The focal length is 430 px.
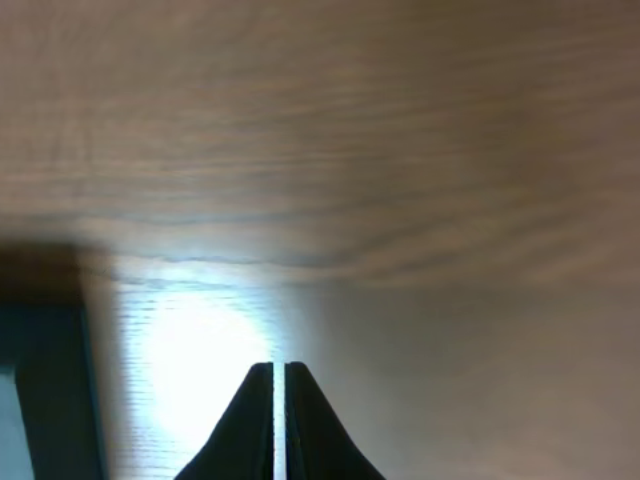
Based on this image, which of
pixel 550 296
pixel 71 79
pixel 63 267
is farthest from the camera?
pixel 550 296

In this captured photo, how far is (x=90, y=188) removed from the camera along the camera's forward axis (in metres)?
0.270

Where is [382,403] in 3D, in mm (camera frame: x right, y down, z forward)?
(45, 120, 325)

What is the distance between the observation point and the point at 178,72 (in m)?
0.255

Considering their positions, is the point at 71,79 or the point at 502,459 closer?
the point at 71,79

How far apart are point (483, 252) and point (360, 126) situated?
0.384 ft

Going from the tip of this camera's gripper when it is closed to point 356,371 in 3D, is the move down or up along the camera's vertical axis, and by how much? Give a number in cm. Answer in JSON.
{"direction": "down", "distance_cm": 6.0}

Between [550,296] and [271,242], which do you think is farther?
[550,296]

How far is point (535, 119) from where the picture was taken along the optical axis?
27.6cm

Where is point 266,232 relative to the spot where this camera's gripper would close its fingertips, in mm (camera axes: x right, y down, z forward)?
(-26, -39, 190)

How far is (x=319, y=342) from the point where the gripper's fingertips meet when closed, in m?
0.217

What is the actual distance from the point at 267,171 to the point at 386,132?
0.077 metres

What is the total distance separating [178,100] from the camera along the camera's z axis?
259 millimetres

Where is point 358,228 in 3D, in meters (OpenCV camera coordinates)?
(0.024, -0.007, 0.288)

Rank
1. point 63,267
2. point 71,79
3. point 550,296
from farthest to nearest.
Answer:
point 550,296, point 63,267, point 71,79

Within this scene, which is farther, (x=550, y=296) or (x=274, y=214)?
(x=550, y=296)

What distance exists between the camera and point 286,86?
0.261 meters

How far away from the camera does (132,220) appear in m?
0.277

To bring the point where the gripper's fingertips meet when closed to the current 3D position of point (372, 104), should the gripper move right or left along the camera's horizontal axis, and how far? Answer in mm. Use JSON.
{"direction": "right", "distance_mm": 41}

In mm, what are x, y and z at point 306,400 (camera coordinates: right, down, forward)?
(-2, 27, 73)

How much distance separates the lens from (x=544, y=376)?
0.325 m

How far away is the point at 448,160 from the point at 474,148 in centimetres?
1.7

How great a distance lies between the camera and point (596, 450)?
34.4 cm

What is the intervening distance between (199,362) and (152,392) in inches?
1.78

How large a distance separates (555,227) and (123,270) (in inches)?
11.36

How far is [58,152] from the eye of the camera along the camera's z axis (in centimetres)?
26.2

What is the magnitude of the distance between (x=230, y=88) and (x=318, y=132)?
0.197 ft
